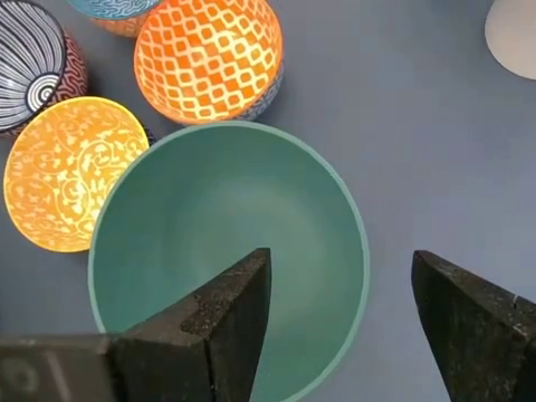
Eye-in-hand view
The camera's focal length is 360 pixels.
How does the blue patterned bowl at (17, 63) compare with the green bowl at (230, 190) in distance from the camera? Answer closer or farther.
farther
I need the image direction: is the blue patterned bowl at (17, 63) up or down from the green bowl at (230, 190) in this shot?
up
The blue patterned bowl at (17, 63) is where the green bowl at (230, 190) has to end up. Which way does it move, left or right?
left
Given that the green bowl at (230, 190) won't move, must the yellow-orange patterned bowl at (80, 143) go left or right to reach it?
right
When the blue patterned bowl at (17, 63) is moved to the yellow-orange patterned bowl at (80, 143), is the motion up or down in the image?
down
